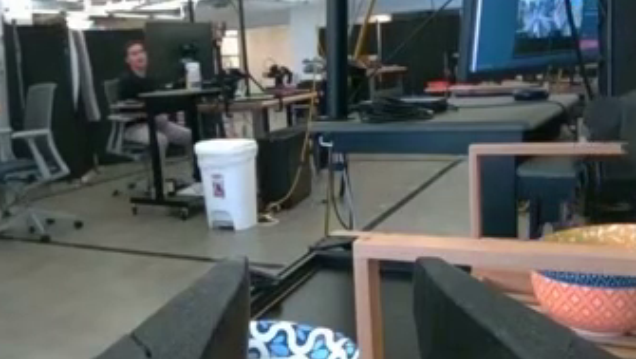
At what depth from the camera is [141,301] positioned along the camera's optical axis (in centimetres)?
301.9

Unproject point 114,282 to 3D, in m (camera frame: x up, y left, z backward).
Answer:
(-0.565, 1.126, -3.326)

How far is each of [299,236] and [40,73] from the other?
2.975 m

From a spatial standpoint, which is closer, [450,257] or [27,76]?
[450,257]

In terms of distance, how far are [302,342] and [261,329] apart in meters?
0.042

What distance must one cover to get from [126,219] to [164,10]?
245.9 cm

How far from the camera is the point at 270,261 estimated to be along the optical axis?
355.8 cm

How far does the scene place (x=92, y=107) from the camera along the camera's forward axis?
4.780 metres

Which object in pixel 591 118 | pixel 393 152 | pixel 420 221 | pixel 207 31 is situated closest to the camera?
pixel 591 118

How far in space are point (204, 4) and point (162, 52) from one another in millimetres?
1404

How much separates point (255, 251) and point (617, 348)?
10.702 ft

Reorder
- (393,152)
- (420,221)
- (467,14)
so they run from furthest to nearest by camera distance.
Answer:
(420,221) > (393,152) > (467,14)

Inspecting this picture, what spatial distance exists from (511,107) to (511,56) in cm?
24.2

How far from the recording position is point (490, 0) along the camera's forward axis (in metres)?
1.019

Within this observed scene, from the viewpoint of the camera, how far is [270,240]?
155.28 inches

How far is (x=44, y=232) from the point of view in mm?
4250

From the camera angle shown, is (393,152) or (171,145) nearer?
(393,152)

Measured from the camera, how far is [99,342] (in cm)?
256.9

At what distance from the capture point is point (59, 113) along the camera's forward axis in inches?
181.17

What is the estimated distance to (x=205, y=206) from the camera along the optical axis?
432.1 cm

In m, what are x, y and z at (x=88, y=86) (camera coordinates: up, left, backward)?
(0.750, 1.856, -4.826)

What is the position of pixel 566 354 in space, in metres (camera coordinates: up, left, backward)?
(-0.020, -0.028, -0.071)

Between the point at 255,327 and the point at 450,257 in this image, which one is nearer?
the point at 450,257
